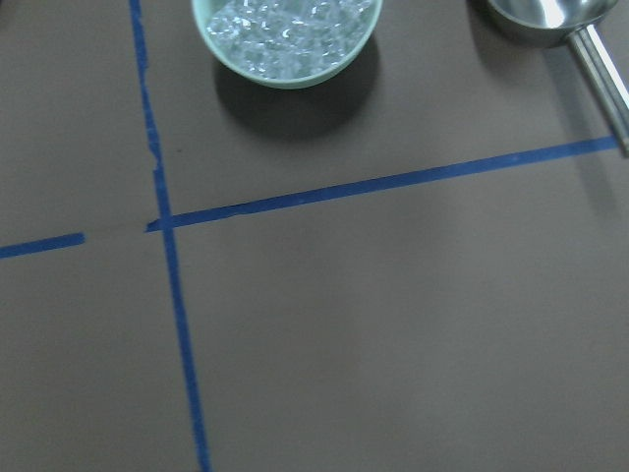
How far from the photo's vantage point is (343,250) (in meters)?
0.36

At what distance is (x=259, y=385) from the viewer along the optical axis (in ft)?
1.18

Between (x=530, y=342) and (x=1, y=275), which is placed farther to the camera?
(x=1, y=275)

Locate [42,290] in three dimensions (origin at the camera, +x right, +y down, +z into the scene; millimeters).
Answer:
(-229, 47, 381)

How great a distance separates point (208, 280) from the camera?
1.210 feet

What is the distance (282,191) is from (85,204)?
0.17 m

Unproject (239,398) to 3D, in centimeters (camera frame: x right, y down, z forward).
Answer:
(-6.1, 13.0, 36.1)

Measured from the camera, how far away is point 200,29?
0.32 meters

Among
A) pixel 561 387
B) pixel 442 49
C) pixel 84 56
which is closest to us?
pixel 561 387

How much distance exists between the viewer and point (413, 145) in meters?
0.36

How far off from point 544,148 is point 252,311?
262 mm

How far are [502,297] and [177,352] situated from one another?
260mm

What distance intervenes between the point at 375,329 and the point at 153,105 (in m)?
0.26

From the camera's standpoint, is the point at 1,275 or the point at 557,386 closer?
the point at 557,386

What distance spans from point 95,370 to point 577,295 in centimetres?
38.5

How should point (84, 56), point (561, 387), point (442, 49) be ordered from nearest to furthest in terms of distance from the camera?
point (561, 387) → point (442, 49) → point (84, 56)

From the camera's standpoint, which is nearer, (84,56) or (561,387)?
(561,387)

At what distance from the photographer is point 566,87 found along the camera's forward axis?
1.159ft

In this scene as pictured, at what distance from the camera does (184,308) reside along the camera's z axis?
369 millimetres

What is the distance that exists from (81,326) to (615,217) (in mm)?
433

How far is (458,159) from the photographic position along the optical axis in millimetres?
357

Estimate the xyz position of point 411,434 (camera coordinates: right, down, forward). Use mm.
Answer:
(73, 153, 348)

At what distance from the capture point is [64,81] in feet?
1.28
